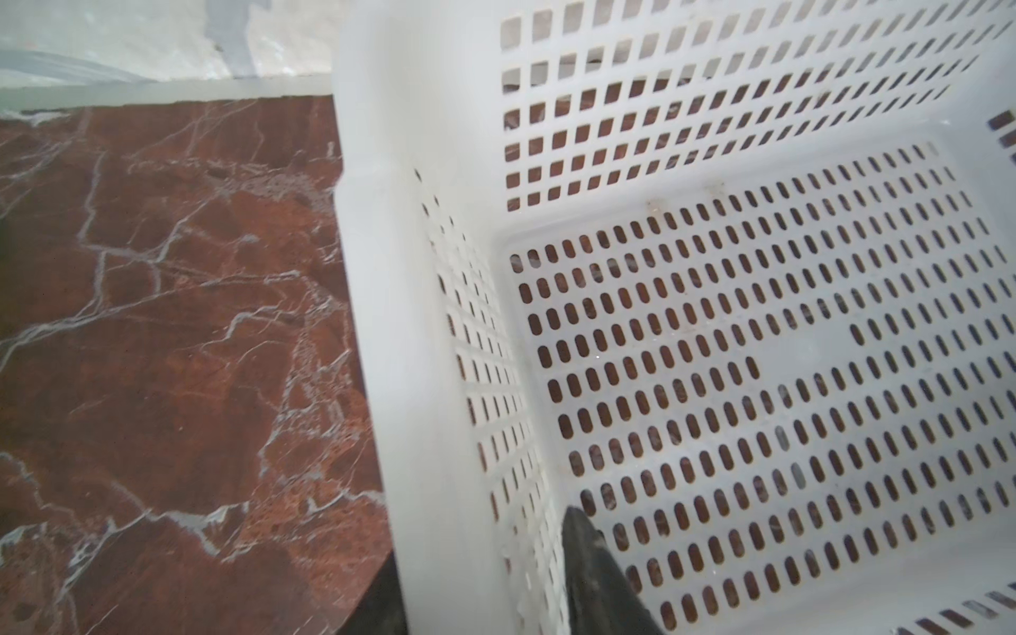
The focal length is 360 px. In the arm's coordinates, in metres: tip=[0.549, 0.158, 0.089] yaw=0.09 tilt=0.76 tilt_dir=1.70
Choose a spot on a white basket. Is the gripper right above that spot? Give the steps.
White basket: at (679, 223)
Spot straight below the gripper: (490, 524)
Gap right in the picture ≈ 0.098 m
Gap up in the picture ≈ 0.122 m
Picture right, in the arm's axes = (cos(yaw), sin(yaw)) = (cos(0.09), sin(0.09)) = (0.996, 0.090)
Picture up, in the arm's axes = (-sin(yaw), cos(yaw)) = (-0.090, 0.996)
Move = gap right × picture right + gap up × picture up = 0.098 × (0.996, 0.090) + 0.122 × (-0.090, 0.996) = (0.087, 0.130) m
New position = tip + move = (0.549, 0.158) + (0.087, 0.130) = (0.636, 0.288) m
Length of the move = √(0.087² + 0.130²) = 0.156 m
Lined up (within 0.02 m)? 0.156 ≥ 0.02, so no
